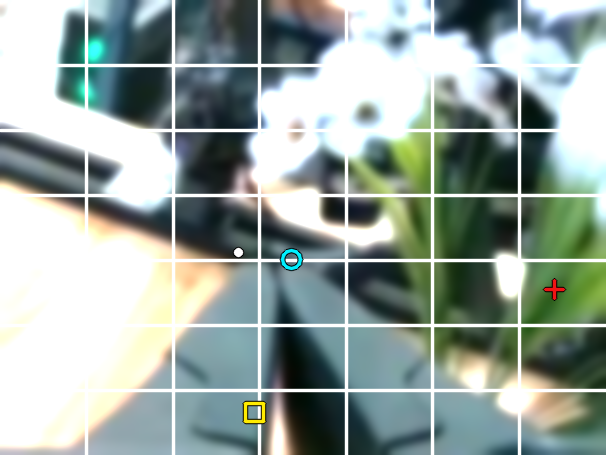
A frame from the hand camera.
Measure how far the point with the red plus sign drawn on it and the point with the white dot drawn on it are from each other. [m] 0.370
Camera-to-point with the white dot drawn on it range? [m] 0.664
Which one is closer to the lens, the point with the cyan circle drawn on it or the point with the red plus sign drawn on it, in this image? point with the red plus sign drawn on it
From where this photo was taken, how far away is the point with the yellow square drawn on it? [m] 0.065
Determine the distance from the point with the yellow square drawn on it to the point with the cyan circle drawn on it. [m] 0.592
